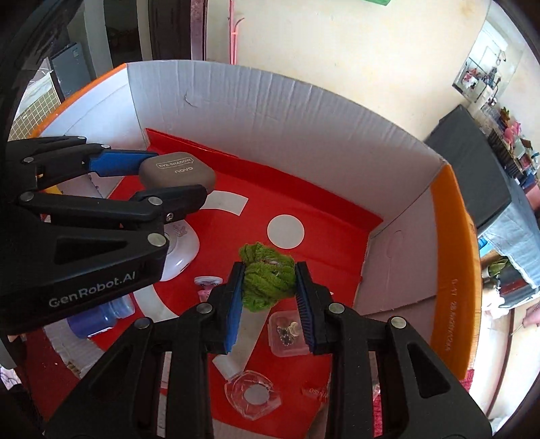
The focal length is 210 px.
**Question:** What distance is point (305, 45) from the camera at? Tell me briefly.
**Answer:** In this image, the depth of point (305, 45) is roughly 0.655 metres.

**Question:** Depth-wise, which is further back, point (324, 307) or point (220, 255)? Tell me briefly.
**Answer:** Of point (324, 307) and point (220, 255), the camera is farther from point (220, 255).

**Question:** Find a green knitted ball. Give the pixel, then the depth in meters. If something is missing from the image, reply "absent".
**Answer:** (267, 279), 0.103 metres

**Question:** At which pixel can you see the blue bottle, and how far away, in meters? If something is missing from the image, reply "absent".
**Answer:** (101, 316), 0.101 metres

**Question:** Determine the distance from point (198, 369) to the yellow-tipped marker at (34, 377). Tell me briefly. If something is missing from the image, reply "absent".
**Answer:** absent

